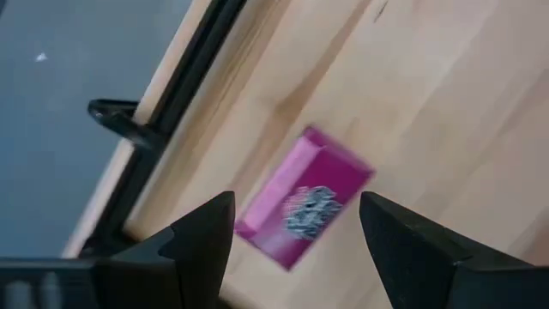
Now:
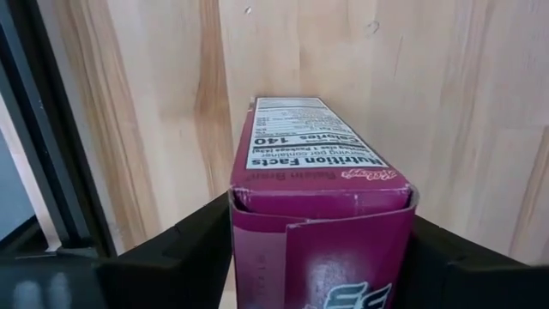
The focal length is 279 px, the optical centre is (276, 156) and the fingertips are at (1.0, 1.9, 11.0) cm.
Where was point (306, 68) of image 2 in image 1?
[353, 128]
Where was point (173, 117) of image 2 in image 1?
[262, 102]
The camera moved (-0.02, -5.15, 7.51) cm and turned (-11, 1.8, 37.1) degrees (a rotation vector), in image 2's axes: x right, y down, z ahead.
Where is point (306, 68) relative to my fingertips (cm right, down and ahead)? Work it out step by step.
Same point in image 1: (353, 128)
Lens distortion: small
Corrected for the turn = (353, 128) rotated by (11, -1.8, -37.1) degrees = (297, 35)
Shift in y = 35 − 68 = -33 px
Pixels from centre = 35 − 156 = -121 px
Depth = (focal length × move down − pixels from centre × move ahead) ÷ shift = (279 × (-5.15) − (-121) × 7.51) ÷ (-33) = (-1436.85 − (-908.71)) ÷ (-33) = -528.14 ÷ (-33) = 16.0 cm
Right of the camera = (x − centre x) × depth ÷ focal length = (306 − 276) × 16.0 ÷ 279 = 1.7 cm
Down from the camera = (y − centre y) × depth ÷ focal length = (68 − 156) × 16.0 ÷ 279 = -5.0 cm
From the fingertips = (right, down, depth) − fingertips = (1.7, -5.0, 16.0) − (1.0, 1.9, 11.0) = (0.7, -6.9, 5.0) cm
Between the fingers? no
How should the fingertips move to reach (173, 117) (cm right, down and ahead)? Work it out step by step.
Same point in image 1: (262, 102)
Lens distortion: small
Corrected for the turn = (262, 102) rotated by (11, -1.8, -37.1) degrees = (204, 71)
Shift in y = 71 − 117 = -46 px
Pixels from centre = 71 − 156 = -85 px
Depth = (focal length × move down − pixels from centre × move ahead) ÷ shift = (279 × (-5.15) − (-85) × 7.51) ÷ (-46) = (-1436.85 − (-638.35)) ÷ (-46) = -798.5 ÷ (-46) = 17.4 cm
Right of the camera = (x − centre x) × depth ÷ focal length = (173 − 276) × 17.4 ÷ 279 = -6.4 cm
Down from the camera = (y − centre y) × depth ÷ focal length = (117 − 156) × 17.4 ÷ 279 = -2.4 cm
From the fingertips = (right, down, depth) − fingertips = (-6.4, -2.4, 17.4) − (1.0, 1.9, 11.0) = (-7.4, -4.3, 6.4) cm
Between the fingers? no
